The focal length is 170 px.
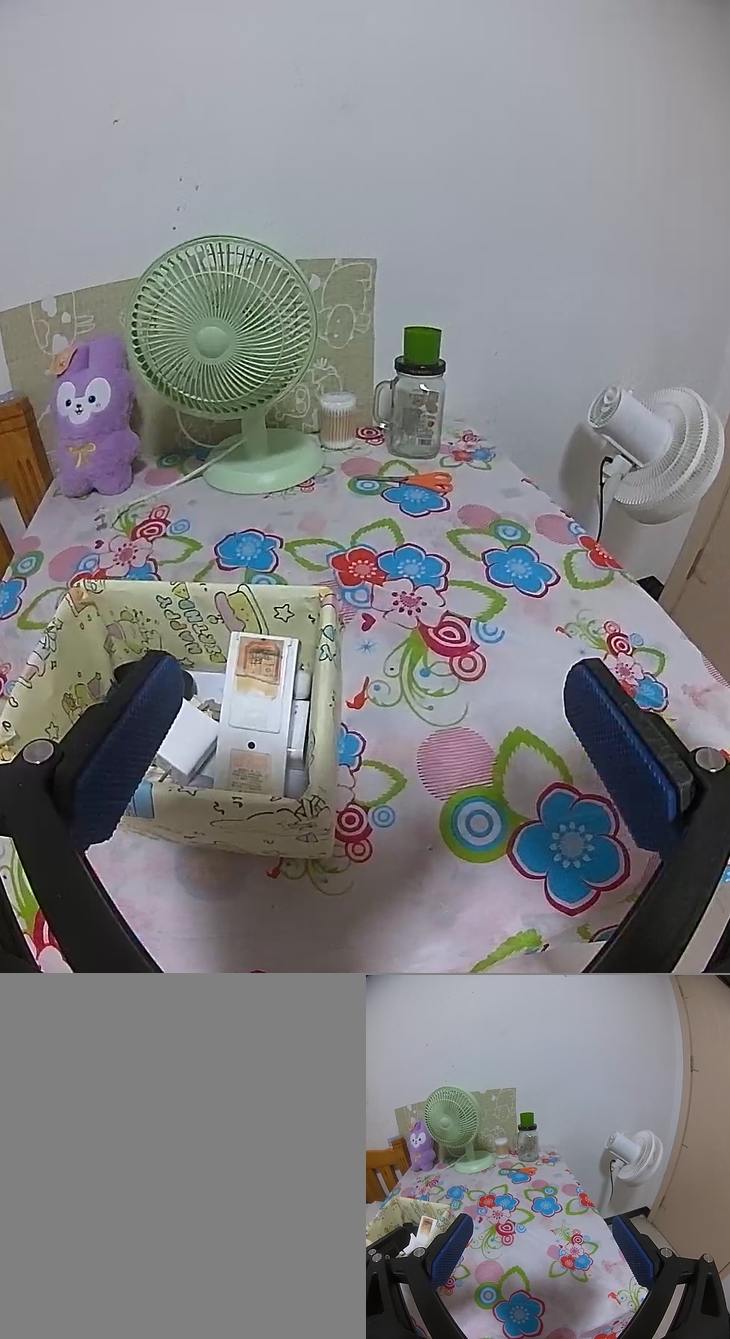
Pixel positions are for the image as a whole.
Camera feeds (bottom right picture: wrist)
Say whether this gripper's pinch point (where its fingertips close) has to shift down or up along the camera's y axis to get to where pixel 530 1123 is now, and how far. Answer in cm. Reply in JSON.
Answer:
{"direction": "up", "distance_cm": 16.7}

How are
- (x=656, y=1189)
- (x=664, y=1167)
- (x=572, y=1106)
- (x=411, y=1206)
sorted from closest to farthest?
(x=411, y=1206), (x=572, y=1106), (x=664, y=1167), (x=656, y=1189)

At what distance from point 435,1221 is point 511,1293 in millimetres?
197

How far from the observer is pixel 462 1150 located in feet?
2.375

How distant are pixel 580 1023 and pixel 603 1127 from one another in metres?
0.533

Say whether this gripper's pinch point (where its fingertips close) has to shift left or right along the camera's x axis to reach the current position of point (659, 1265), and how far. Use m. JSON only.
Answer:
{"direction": "right", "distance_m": 0.057}

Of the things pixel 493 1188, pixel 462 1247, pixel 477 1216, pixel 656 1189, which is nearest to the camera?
pixel 462 1247

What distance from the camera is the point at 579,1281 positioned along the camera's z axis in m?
0.247

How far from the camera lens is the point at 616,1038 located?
0.651 metres

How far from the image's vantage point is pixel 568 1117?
78.5 centimetres

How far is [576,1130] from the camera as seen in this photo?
0.822 meters

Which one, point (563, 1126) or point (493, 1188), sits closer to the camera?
point (493, 1188)

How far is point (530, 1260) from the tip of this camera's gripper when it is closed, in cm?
23.0

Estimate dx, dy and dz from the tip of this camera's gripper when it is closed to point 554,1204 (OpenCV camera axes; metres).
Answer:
(0.020, 0.082, 0.321)

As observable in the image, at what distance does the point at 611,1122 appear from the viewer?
33.36 inches

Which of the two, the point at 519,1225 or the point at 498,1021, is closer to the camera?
the point at 519,1225

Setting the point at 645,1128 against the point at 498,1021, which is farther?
the point at 645,1128

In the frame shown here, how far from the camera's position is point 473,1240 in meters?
0.325

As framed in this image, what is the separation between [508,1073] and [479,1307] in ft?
2.466

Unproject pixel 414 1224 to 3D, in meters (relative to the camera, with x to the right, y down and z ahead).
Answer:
(-0.340, 0.168, 0.318)

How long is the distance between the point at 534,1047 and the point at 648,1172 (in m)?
0.712

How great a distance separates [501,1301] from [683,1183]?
4.066 ft

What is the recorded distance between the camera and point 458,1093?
0.444 meters

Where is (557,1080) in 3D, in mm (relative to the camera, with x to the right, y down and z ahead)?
(44, -332, 701)

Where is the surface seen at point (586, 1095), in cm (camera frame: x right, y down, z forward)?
(18.2, -28.9, 75.7)

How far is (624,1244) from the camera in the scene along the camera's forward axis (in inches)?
3.54

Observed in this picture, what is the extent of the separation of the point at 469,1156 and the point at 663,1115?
44.11 inches
